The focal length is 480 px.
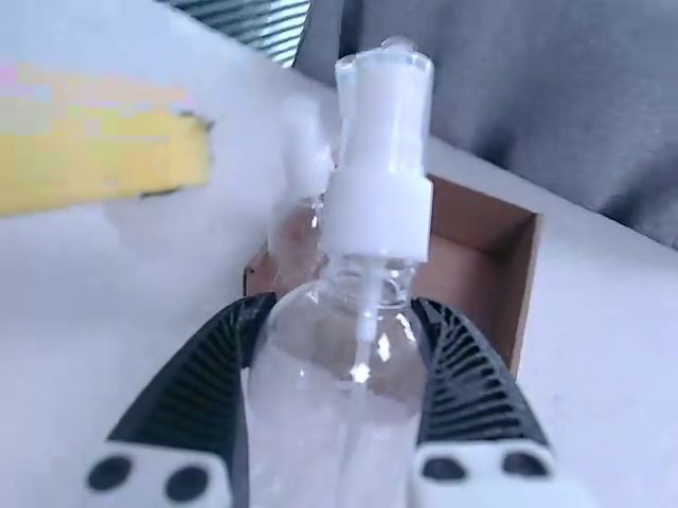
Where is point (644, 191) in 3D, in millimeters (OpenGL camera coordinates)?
(277, 59, -447)

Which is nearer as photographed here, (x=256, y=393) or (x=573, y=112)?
(x=256, y=393)

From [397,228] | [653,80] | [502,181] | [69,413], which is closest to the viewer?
[397,228]

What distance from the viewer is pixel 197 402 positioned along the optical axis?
0.091 m

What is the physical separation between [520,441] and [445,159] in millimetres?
466

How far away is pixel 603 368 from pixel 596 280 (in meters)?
0.112

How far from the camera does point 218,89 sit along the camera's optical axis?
1.958ft

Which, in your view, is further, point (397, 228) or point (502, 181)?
point (502, 181)

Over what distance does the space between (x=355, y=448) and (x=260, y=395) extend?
1.03 inches

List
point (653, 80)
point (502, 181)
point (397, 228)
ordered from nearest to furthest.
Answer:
point (397, 228) < point (653, 80) < point (502, 181)

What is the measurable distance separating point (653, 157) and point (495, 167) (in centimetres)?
14.8

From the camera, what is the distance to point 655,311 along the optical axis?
0.437 m

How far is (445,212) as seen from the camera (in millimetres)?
408

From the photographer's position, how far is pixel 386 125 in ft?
0.368

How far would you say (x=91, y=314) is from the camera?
1.039 feet

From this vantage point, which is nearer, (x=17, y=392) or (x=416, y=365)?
(x=416, y=365)

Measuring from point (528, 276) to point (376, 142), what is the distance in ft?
0.851

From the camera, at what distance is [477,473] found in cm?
7.4

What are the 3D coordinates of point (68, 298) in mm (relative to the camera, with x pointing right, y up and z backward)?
(-188, -30, -323)

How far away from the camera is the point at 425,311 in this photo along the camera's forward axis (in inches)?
4.75

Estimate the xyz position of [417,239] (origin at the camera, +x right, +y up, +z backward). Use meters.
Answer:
(0.016, 0.003, -0.111)

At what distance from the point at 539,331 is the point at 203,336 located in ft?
1.122

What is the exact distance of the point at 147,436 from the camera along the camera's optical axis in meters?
0.081
